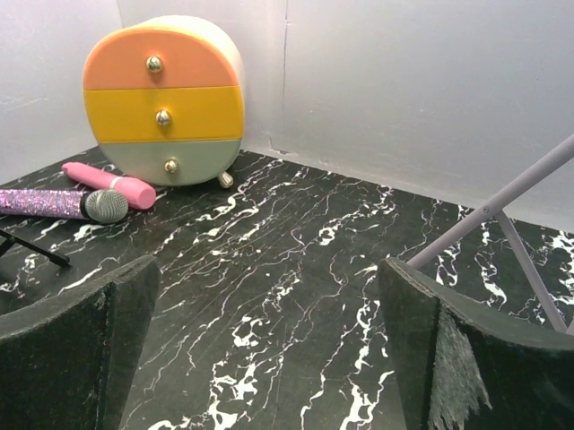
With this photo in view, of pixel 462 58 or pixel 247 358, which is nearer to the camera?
pixel 247 358

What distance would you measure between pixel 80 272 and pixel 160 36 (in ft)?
1.062

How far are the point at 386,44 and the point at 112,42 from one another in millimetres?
390

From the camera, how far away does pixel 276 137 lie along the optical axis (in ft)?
2.518

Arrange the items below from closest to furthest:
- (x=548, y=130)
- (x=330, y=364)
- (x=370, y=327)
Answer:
1. (x=330, y=364)
2. (x=370, y=327)
3. (x=548, y=130)

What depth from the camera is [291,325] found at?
1.347 feet

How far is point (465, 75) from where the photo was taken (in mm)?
551

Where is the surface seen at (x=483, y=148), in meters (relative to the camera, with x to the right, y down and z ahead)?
(0.293, -0.099, 0.577)

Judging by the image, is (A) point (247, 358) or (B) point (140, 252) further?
(B) point (140, 252)

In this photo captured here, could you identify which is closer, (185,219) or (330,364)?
(330,364)

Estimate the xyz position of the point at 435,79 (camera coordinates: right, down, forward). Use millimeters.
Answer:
(219, -201, 574)

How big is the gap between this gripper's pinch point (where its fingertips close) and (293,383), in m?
0.245

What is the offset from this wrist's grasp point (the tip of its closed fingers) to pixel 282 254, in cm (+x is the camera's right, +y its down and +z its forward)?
(0.3, 3.3, 36.0)

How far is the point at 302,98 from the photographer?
2.304 ft

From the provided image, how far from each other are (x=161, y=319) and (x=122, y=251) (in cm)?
14.7

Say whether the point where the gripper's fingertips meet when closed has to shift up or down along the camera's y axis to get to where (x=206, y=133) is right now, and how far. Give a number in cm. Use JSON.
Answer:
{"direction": "up", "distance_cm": 14.2}

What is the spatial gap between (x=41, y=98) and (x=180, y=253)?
0.474 meters

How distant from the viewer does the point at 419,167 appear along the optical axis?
0.641 meters

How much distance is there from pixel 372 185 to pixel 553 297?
31.2 centimetres

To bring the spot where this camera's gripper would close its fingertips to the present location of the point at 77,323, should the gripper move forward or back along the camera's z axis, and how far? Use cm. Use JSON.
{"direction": "back", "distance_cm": 5.8}

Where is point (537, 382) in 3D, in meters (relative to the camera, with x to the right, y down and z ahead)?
(0.037, 0.025, 0.057)

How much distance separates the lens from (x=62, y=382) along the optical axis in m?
0.085

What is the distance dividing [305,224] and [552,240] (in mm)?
340

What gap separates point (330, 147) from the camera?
28.07 inches

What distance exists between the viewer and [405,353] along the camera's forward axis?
0.117 metres

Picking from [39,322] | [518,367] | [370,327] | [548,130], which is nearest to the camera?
[518,367]

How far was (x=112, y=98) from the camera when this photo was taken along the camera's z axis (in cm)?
54.9
